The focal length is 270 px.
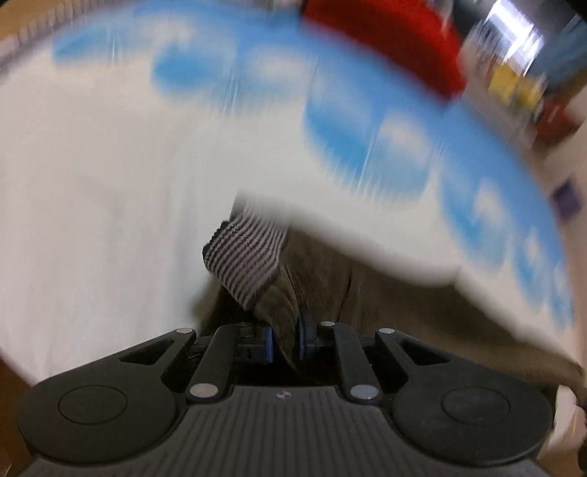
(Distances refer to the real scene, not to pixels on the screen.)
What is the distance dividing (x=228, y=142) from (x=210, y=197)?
0.299ft

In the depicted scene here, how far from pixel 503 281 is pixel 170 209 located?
0.629 m

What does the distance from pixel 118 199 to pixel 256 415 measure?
277 mm

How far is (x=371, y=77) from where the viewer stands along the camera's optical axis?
576 mm

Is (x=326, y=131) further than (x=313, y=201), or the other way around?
(x=326, y=131)

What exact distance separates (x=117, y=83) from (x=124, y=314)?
1.154 feet

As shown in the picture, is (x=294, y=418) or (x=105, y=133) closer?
(x=294, y=418)

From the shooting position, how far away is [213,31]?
44.8 cm

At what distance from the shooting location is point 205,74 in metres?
0.373

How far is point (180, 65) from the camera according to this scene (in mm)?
365

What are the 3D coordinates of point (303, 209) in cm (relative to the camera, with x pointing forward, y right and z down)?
(33.0, 2.0, -4.4)

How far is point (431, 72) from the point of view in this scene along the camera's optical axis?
64.3 centimetres

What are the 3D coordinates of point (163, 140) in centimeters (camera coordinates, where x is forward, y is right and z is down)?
(29.7, -15.3, -13.1)

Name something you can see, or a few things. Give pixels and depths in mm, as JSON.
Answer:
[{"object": "bed", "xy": [92, 190], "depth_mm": 240}]

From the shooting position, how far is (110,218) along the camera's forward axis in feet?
0.781

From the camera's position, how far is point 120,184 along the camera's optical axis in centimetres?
25.5

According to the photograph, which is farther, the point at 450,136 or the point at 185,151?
the point at 450,136

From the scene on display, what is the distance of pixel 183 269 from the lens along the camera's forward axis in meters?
0.247
